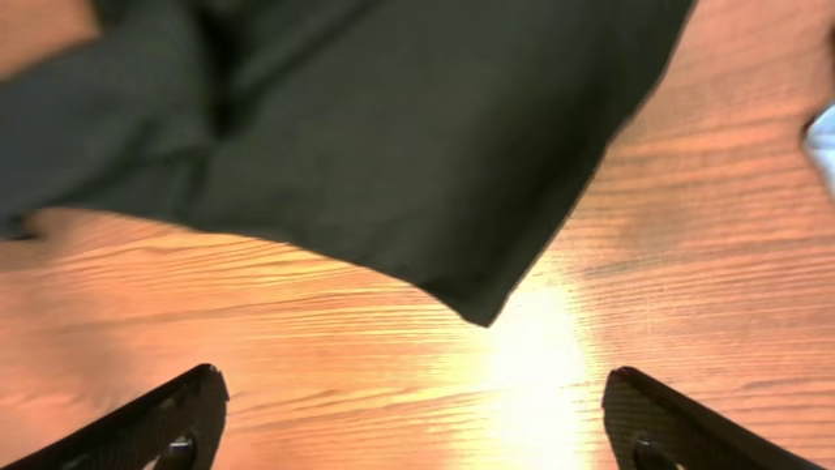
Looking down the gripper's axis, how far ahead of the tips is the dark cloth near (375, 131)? 203 millimetres.
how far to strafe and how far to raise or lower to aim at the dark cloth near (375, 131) 26 millimetres left / 18 millimetres up.
